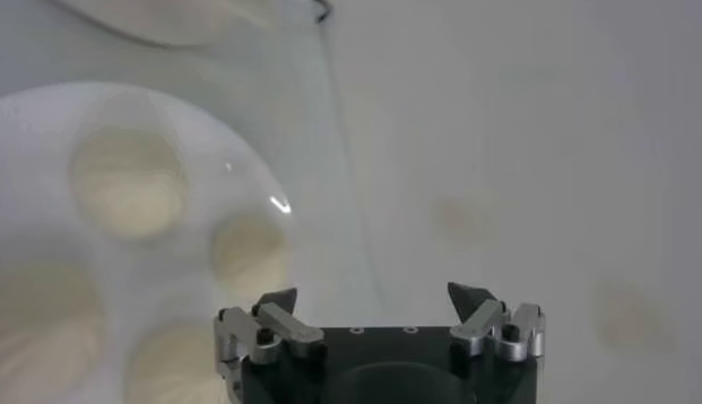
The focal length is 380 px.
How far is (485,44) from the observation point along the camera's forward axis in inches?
19.60

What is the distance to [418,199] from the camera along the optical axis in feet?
1.80

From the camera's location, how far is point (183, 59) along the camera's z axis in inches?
15.36

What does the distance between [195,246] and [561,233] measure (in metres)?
0.42

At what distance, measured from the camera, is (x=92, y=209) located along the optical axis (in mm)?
273

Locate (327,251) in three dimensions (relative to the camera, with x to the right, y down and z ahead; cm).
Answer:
(-3.2, 6.7, 50.9)

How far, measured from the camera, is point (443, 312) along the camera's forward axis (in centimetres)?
53.8

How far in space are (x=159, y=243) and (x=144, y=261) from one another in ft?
0.07

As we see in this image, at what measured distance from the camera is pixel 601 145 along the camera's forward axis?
43.1 centimetres

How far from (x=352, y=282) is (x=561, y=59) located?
0.40 metres

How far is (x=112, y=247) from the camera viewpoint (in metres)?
0.28

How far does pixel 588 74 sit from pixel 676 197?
0.17 m

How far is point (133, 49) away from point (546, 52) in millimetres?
459

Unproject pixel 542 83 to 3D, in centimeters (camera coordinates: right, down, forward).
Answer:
(23.9, -14.9, 46.3)

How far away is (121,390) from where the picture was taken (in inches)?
10.21

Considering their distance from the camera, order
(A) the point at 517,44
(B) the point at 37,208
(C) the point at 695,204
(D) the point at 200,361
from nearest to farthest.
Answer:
(B) the point at 37,208 → (D) the point at 200,361 → (C) the point at 695,204 → (A) the point at 517,44

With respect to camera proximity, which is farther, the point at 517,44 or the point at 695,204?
the point at 517,44

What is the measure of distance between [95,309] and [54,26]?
0.714 ft

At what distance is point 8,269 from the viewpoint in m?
0.23

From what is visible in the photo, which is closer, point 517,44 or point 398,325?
point 517,44

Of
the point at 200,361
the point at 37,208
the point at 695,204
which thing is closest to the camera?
the point at 37,208

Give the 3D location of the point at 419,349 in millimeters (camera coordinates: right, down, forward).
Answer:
(28, 60, 151)
